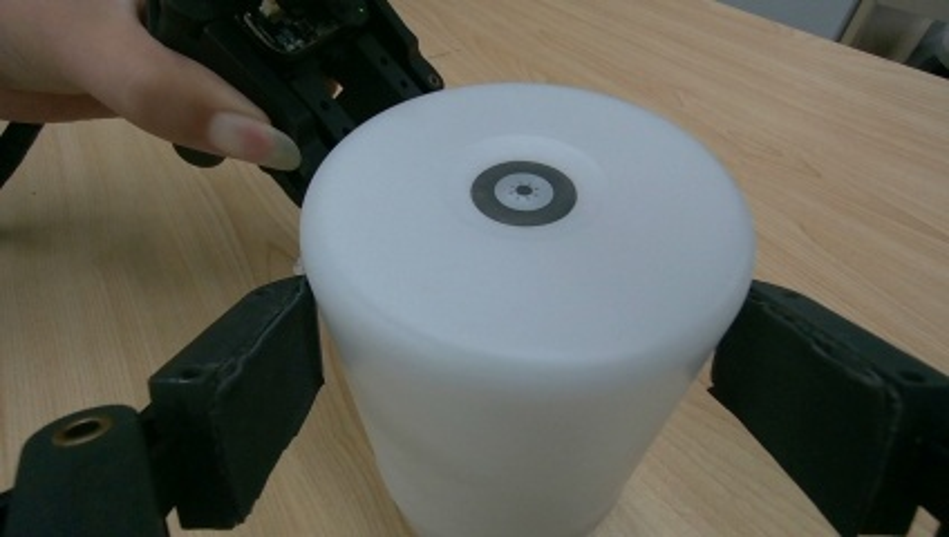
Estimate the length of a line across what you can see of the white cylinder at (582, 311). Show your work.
Real span ≈ 6.2 cm
Edge pixels: (323, 311), (737, 311)
Span in pixels = 737 − 323 = 414 px
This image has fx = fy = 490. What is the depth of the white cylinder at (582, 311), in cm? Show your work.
Distance from the camera = focal length × real span / span in pixels = 490 × 6.2 / 414 = 7.3 cm
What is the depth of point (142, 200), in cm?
27.9
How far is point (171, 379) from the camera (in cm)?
6.1
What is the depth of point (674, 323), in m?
0.067
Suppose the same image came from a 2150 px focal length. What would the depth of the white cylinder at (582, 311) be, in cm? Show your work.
Distance from the camera = focal length × real span / span in pixels = 2150 × 6.2 / 414 = 32.2 cm
